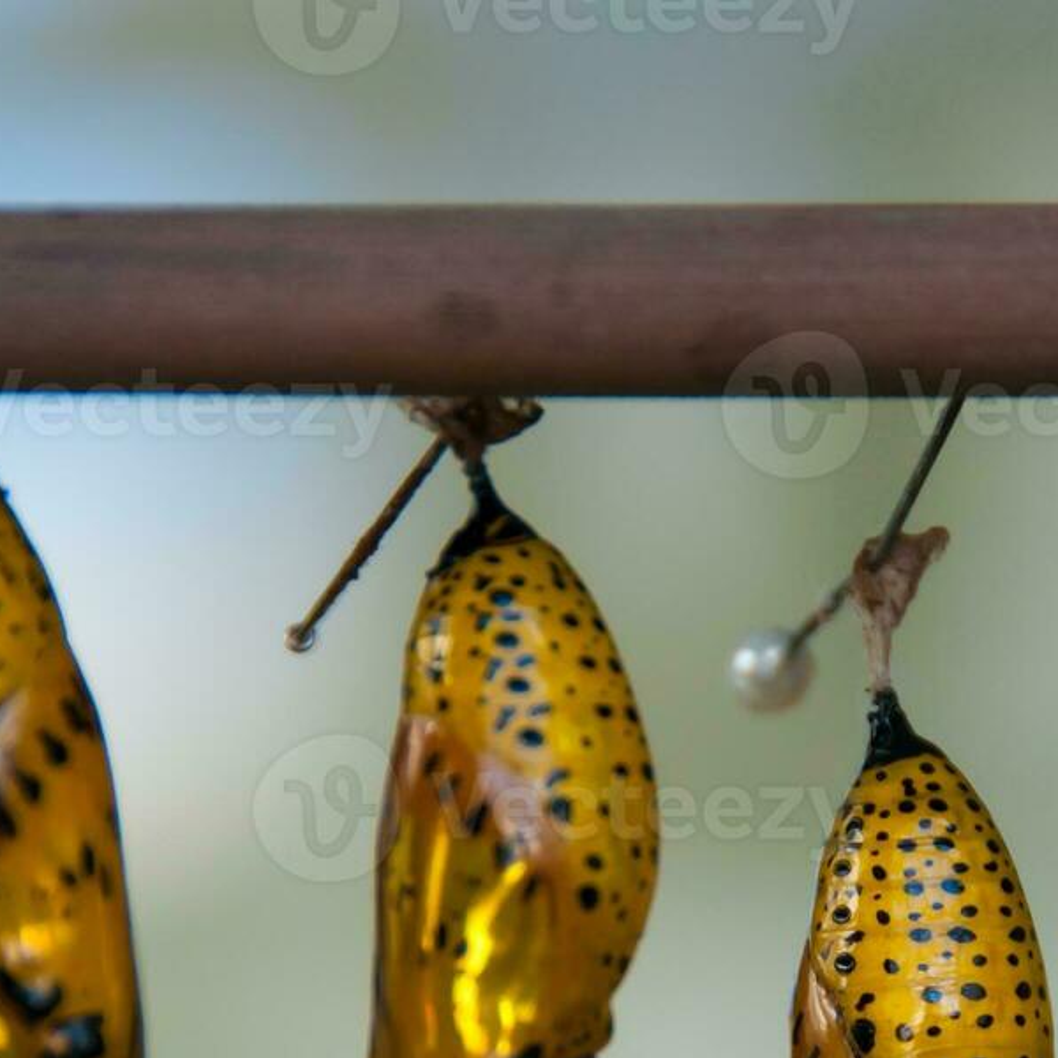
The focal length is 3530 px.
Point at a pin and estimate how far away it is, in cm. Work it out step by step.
Position in the image: (790, 649)
Edge pixels: (746, 706), (965, 392)
Size in pixels = √((965 - 746)² + (706 - 392)²) = 383 px
True size ≈ 1.5 cm
Depth = focal length · true size / size in pixels = 3530 · 1.5 / 383 = 13.8 cm
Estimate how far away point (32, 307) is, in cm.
13.0
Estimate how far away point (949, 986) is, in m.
0.136
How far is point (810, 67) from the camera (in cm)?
19.4
